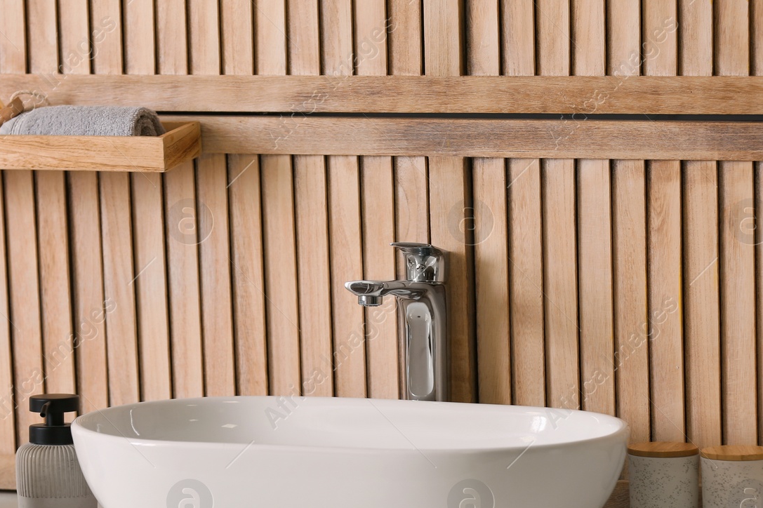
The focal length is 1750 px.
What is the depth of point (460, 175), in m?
1.963
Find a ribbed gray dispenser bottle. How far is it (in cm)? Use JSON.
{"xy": [52, 471], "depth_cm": 191.8}
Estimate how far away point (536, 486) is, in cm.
167.8
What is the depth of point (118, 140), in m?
1.891
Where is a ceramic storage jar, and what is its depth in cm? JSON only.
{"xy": [663, 491], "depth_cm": 184.2}
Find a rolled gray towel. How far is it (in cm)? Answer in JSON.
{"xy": [86, 122], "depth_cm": 192.0}
